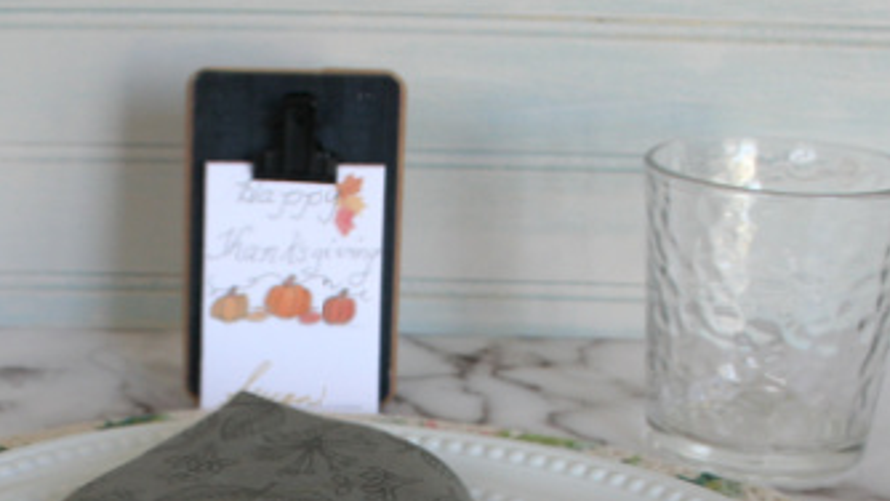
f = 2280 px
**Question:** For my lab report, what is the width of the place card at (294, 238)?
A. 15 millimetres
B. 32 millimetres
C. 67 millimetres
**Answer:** C. 67 millimetres

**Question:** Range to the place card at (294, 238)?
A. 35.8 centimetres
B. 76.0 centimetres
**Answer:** B. 76.0 centimetres

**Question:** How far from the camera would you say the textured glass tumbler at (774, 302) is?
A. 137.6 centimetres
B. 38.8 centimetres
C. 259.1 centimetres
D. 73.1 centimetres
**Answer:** D. 73.1 centimetres

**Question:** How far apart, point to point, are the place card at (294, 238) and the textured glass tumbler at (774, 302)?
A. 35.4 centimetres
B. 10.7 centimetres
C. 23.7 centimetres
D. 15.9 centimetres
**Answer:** D. 15.9 centimetres

